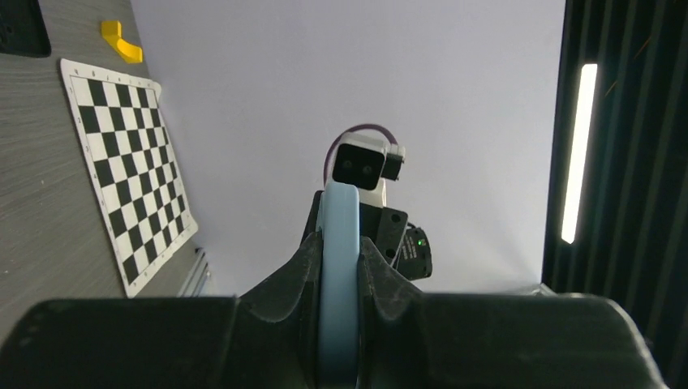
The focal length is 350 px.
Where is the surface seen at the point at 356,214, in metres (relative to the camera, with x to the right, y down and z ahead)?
(0.005, 0.007, 0.127)

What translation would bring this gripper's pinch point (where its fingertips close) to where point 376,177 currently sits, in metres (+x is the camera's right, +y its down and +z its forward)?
(0.032, -0.034, 0.159)

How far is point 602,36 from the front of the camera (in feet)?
6.689

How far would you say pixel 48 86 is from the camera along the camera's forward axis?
15.97 inches

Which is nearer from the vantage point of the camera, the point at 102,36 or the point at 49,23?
the point at 49,23

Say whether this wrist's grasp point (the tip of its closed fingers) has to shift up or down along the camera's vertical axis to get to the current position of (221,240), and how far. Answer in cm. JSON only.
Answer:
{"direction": "down", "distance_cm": 9.4}

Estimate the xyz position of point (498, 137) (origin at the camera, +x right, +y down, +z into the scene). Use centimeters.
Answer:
(38.9, -14.6, 87.7)

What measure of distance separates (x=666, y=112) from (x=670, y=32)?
0.378 m

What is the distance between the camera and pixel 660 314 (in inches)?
75.69

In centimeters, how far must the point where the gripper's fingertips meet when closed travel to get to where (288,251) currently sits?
78.0

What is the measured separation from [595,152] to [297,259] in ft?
8.752

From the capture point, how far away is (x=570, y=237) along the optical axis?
2.524m

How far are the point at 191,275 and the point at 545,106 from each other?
933mm

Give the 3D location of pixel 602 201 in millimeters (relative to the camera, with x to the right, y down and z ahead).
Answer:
(1640, 39, 2201)

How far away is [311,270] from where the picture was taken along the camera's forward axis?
0.098m

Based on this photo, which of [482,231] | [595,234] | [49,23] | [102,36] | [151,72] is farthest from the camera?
[595,234]

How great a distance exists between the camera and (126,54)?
22.92 inches

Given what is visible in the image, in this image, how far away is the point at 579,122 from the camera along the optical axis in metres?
2.294

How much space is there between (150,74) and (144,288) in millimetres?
448

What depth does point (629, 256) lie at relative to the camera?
2098 millimetres

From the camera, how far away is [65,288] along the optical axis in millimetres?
388

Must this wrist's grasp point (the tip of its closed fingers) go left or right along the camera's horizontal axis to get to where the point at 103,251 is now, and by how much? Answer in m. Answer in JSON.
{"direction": "left", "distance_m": 0.319}

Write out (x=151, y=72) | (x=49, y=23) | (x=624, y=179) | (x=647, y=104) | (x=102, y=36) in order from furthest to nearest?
(x=624, y=179)
(x=647, y=104)
(x=151, y=72)
(x=102, y=36)
(x=49, y=23)

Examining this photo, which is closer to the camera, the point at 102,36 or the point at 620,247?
the point at 102,36

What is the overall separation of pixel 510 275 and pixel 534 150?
371 mm

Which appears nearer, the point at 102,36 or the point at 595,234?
the point at 102,36

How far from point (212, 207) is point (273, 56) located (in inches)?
14.95
